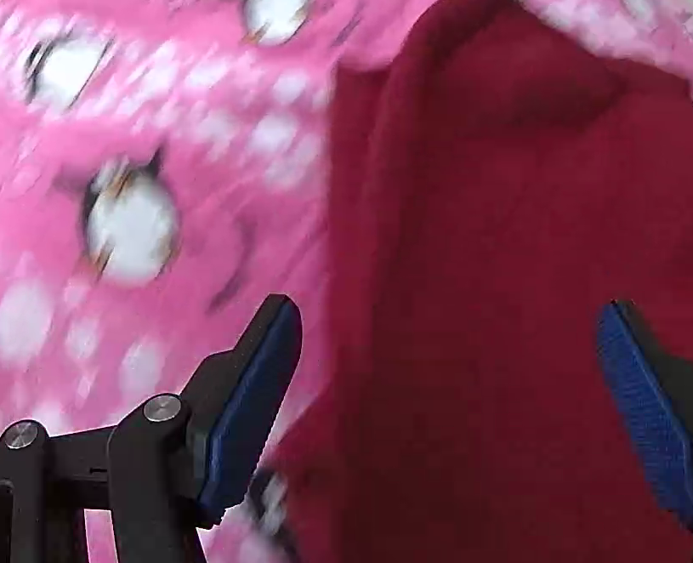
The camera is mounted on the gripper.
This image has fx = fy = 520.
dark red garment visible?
yes

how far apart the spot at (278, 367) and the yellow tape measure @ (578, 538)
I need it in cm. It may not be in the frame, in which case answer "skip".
skip

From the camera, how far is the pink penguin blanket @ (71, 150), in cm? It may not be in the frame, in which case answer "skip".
approximately 16.8 cm

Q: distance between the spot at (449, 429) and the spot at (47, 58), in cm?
approximately 25.1 cm

